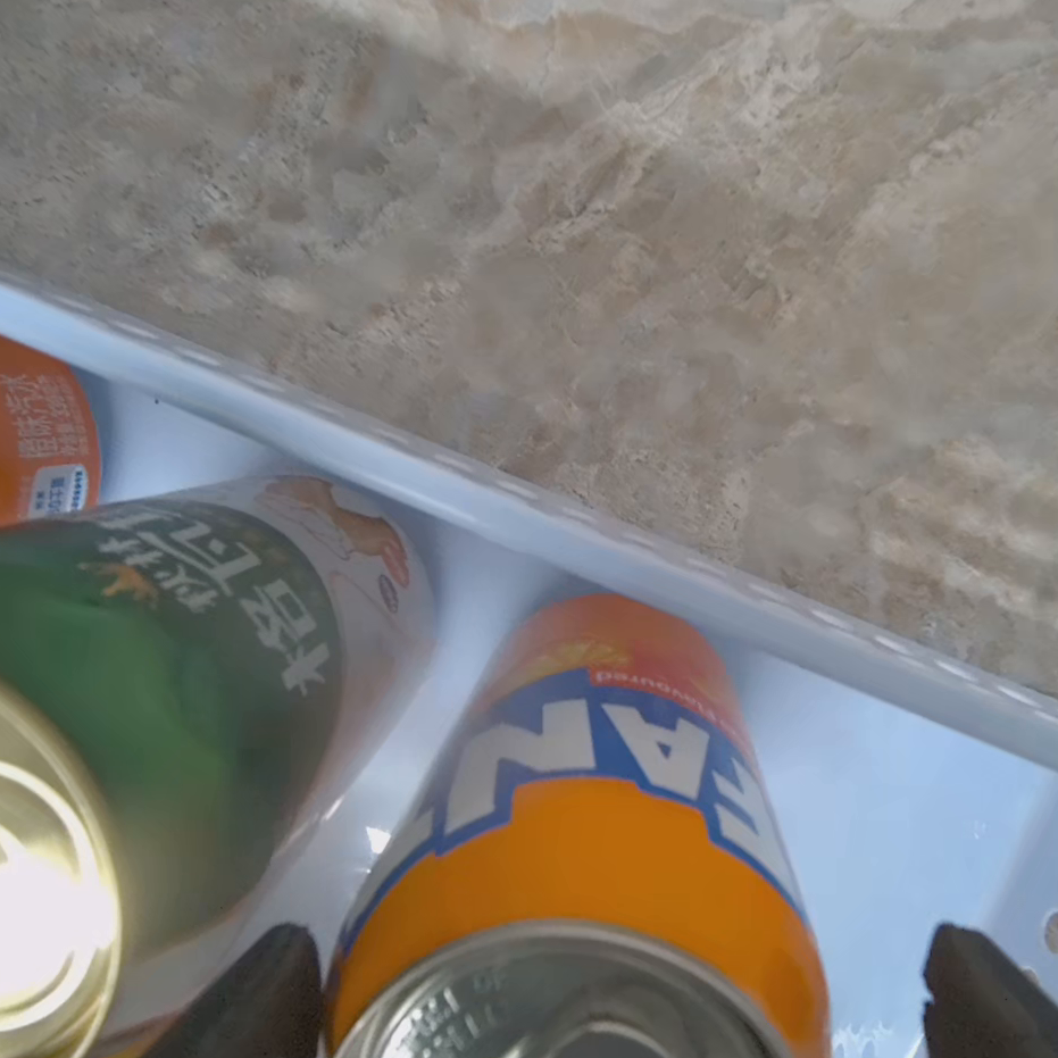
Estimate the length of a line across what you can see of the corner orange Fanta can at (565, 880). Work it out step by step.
Real span ≈ 5.2 cm
Edge pixels: (368, 880), (794, 880)
Span in pixels = 794 − 368 = 426 px
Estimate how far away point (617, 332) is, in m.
0.18
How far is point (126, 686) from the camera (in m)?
0.09
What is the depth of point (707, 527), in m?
0.19
